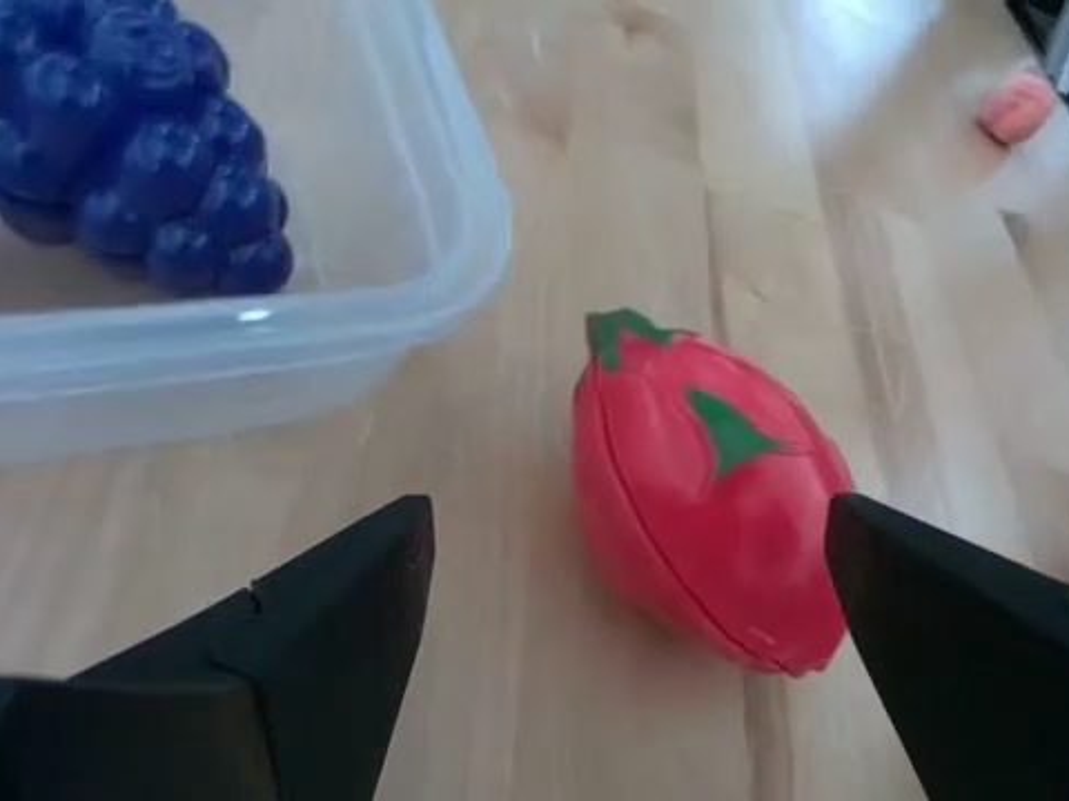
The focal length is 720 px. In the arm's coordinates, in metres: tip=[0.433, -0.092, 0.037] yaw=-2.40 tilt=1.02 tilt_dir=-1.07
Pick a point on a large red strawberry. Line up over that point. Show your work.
Large red strawberry: pixel (711, 523)
Where the gripper would land: (545, 624)
Error right in the picture ≈ 0.015 m
Error up in the picture ≈ 0.006 m
Picture right, in the arm's axes = (cos(yaw), sin(yaw)) = (cos(-2.40), sin(-2.40)) = (-0.737, -0.675)
Picture up, in the arm's axes = (-sin(yaw), cos(yaw)) = (0.675, -0.737)
Move = error right × picture right + error up × picture up = 0.015 × (-0.737, -0.675) + 0.006 × (0.675, -0.737) = (-0.007, -0.015) m
New position = tip + move = (0.433, -0.092) + (-0.007, -0.015) = (0.426, -0.107) m
Length of the move = √((-0.007)² + (-0.015)²) = 0.017 m
Already lined up (within 0.02 m)? 0.017 < 0.02, so yes
